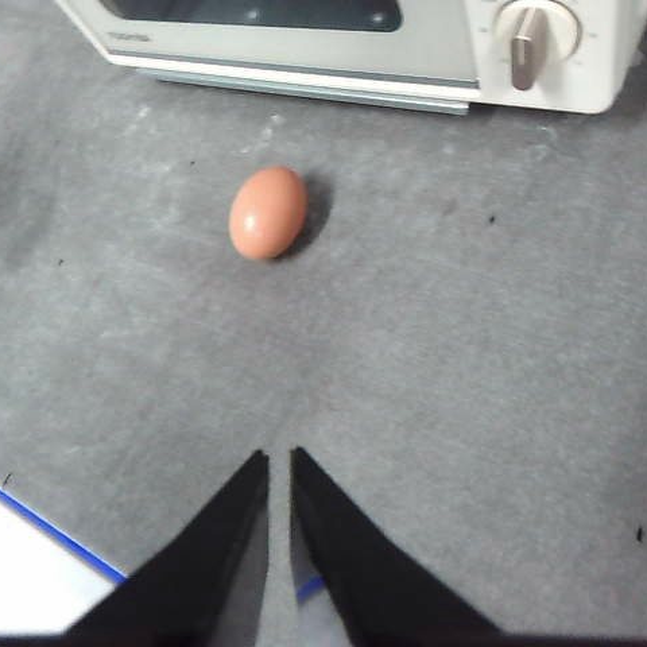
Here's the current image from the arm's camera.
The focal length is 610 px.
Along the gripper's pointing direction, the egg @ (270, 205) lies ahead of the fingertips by 0.244 meters.
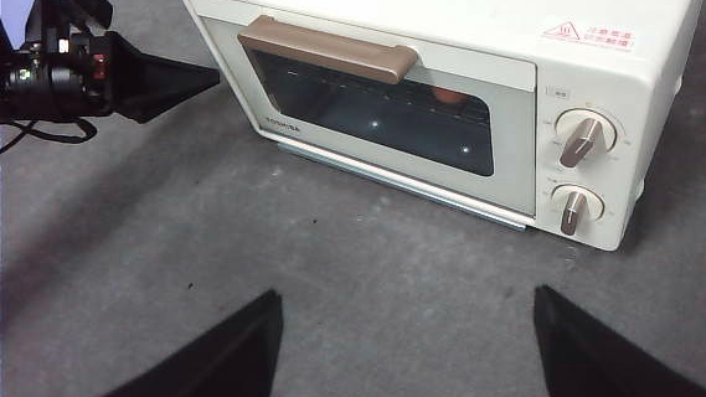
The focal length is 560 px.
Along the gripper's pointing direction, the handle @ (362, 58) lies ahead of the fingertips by 0.259 meters.
